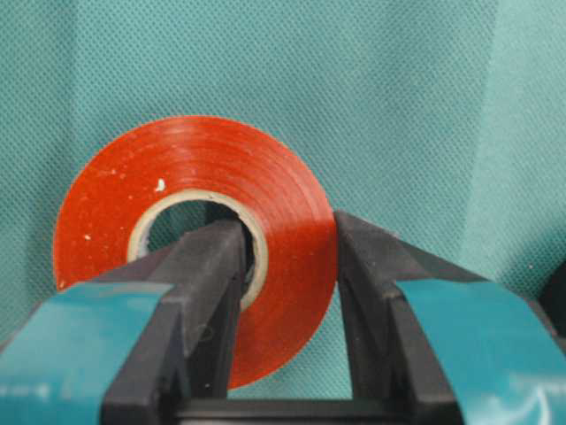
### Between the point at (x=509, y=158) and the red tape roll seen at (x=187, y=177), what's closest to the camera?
The red tape roll seen at (x=187, y=177) is nearer.

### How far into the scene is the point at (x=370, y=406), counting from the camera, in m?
0.073 m, roughly.

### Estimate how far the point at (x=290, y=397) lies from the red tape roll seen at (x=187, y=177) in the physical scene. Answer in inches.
About 3.1 in.

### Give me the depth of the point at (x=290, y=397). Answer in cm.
Looks like 17.1 cm.

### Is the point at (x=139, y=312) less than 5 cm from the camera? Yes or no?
no

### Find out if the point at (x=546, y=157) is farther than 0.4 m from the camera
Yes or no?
no

